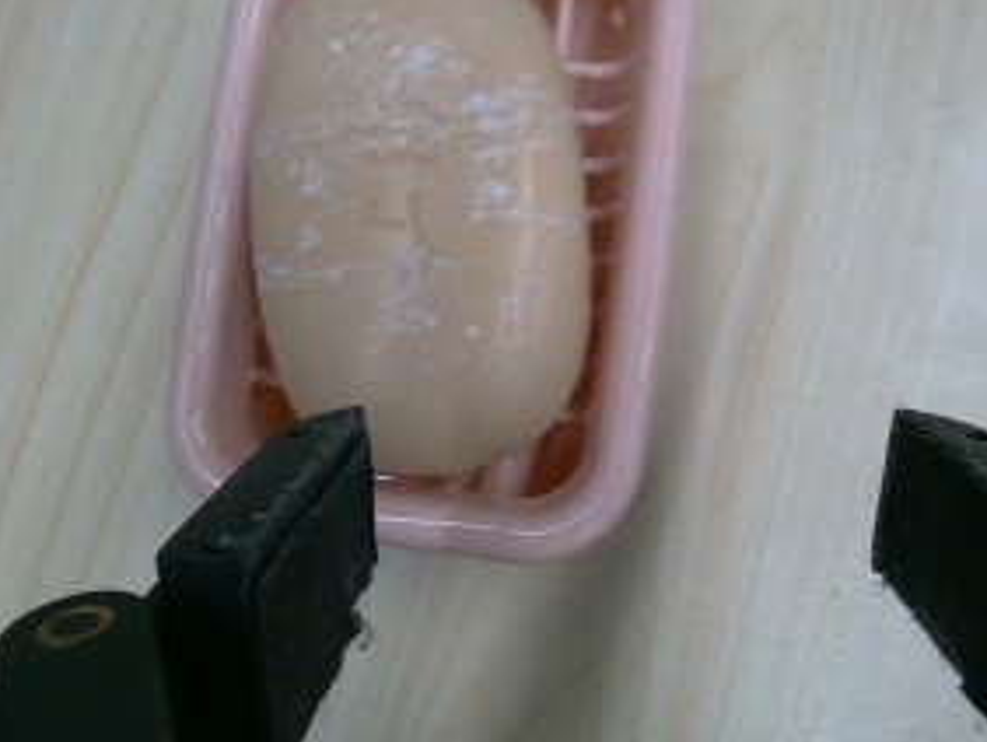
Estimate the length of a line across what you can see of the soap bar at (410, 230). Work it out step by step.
Real span ≈ 5.6 cm
Edges: (255, 238), (587, 222)
Span in pixels = √((587 − 255)² + (238 − 222)²) = 332 px
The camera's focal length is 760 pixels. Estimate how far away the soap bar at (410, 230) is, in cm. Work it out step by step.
Distance = focal length × real span / span in pixels = 760 × 5.6 / 332 = 12.8 cm
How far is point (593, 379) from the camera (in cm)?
13.6
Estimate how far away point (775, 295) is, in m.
0.16
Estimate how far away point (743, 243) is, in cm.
16.3
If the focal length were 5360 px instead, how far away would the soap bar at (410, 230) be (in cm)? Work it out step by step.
Distance = focal length × real span / span in pixels = 5360 × 5.6 / 332 = 90.4 cm
